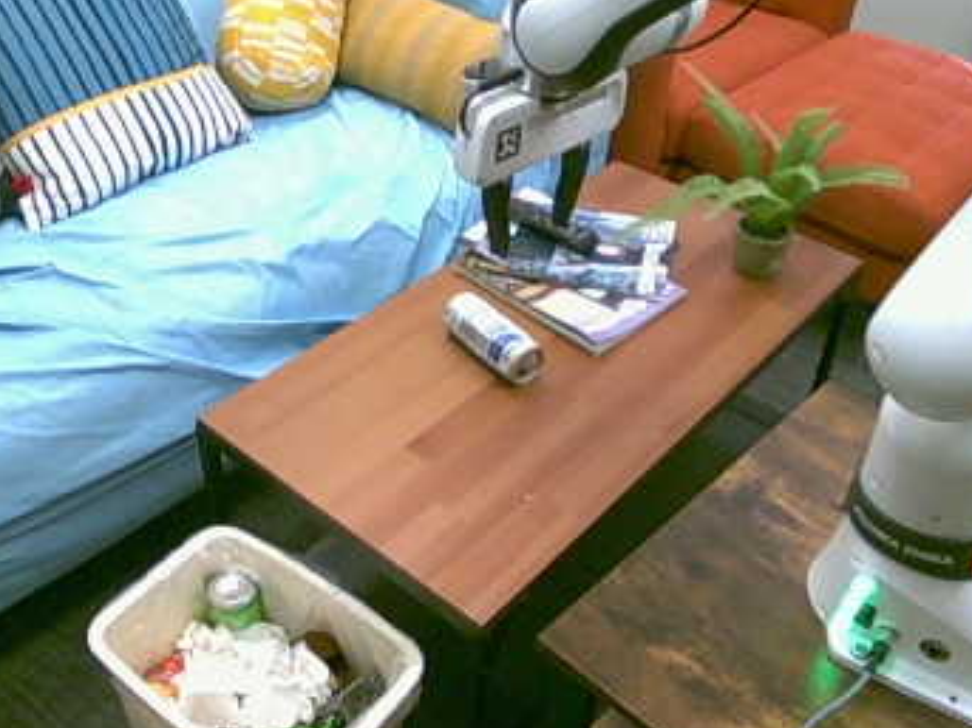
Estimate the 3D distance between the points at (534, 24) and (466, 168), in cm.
18.9
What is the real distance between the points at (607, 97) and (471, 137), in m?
0.168
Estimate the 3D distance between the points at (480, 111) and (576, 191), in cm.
18.6
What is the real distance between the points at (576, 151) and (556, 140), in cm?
4.9
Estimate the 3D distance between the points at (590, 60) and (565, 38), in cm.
2.5
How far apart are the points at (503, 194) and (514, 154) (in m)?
0.044
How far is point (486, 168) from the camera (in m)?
0.996
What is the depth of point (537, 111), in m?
1.009
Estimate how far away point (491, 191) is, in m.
1.048
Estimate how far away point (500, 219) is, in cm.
106.2
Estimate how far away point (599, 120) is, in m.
1.079
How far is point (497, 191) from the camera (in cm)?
104.0
